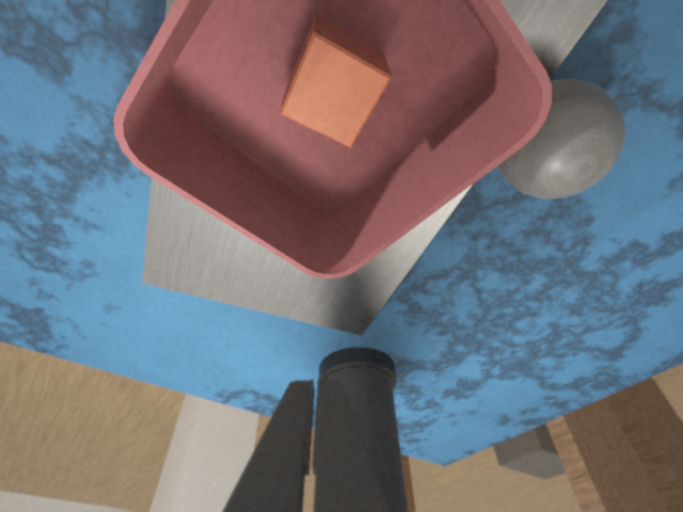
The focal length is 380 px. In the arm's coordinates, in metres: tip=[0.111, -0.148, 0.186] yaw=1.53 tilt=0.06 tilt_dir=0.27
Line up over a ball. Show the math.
Ball: pixel (569, 143)
Where the gripper would land: (326, 113)
Error right in the image ≈ 0.124 m
Error up in the image ≈ 0.005 m (measured in the arm's xy plane; from this camera angle, the point appears below the landing spot)
Image right, in the arm's axes = (cos(yaw), sin(yaw)) = (cos(1.53), sin(1.53)) = (0.041, 0.999)
Image up, in the arm's axes = (-sin(yaw), cos(yaw)) = (-0.999, 0.041)
Move = error right · image right + error up · image up = 0.124 · (0.041, 0.999) + 0.005 · (-0.999, 0.041) = (0.000, 0.124) m
Goal = tip + move = (0.111, -0.148) + (0.000, 0.124) = (0.111, -0.024) m
Distance to move = √(0.000² + 0.124²) = 0.124 m
Lined up before the move (within 0.02 m)? 0.124 ≥ 0.02, so no
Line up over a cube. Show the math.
Cube: pixel (335, 82)
Where the gripper would land: (326, 113)
Error right in the image ≈ 0.007 m
Error up in the image ≈ 0.032 m
Image right, in the arm's axes = (cos(yaw), sin(yaw)) = (cos(1.53), sin(1.53)) = (0.041, 0.999)
Image up, in the arm's axes = (-sin(yaw), cos(yaw)) = (-0.999, 0.041)
Move = error right · image right + error up · image up = 0.007 · (0.041, 0.999) + 0.032 · (-0.999, 0.041) = (-0.032, 0.008) m
Goal = tip + move = (0.111, -0.148) + (-0.032, 0.008) = (0.079, -0.140) m
Distance to move = √((-0.032)² + 0.008²) = 0.033 m
Lined up before the move (within 0.02 m)? 0.033 ≥ 0.02, so no
